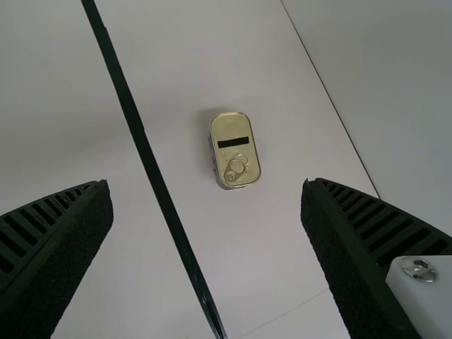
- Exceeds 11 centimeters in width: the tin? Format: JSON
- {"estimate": false}
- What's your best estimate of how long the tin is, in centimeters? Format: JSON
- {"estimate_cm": 10.2}
